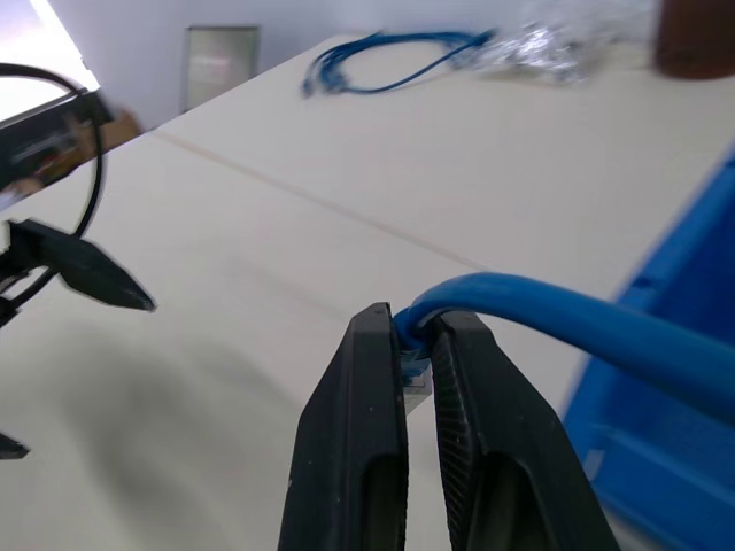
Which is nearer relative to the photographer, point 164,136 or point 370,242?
point 370,242

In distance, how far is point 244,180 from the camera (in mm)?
478

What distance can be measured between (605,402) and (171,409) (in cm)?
23.3

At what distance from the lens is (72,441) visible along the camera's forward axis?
27.1cm

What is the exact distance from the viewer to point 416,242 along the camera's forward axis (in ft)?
1.091

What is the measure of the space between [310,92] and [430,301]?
24.32 inches

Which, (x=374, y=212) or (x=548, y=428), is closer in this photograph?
(x=548, y=428)

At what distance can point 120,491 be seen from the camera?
0.239m

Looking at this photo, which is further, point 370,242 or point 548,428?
point 370,242

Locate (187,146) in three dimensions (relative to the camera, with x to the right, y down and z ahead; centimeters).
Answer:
(-23.2, -17.4, 60.2)

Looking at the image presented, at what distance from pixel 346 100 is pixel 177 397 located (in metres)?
0.430

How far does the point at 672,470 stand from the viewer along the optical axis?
147mm

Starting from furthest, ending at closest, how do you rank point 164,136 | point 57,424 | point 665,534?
point 164,136
point 57,424
point 665,534

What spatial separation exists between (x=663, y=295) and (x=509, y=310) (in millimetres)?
125

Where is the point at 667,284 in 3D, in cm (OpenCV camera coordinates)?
(10.6, 0.2, 15.7)

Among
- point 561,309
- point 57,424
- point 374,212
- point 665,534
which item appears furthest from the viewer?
point 374,212

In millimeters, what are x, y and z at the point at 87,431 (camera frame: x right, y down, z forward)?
(-167, 94, 274)

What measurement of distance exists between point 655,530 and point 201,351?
0.257 m

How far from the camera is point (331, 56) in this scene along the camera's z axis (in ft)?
2.209

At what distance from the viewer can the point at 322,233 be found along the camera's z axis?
0.369 metres

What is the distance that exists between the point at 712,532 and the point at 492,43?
0.538 meters

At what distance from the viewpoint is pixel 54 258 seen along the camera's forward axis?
0.223 m

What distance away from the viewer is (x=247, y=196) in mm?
449
